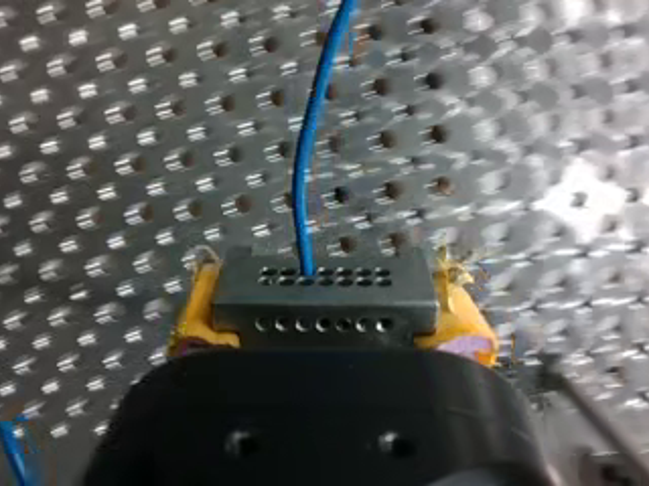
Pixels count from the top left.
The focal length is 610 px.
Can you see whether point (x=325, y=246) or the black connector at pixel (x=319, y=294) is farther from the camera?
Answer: Point (x=325, y=246).
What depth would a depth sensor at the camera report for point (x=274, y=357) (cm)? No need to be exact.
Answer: 8 cm.
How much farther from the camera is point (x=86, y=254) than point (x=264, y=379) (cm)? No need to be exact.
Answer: 17 cm.
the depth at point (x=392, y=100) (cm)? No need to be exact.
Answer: 23 cm.
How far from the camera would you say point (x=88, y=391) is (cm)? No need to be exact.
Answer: 26 cm.
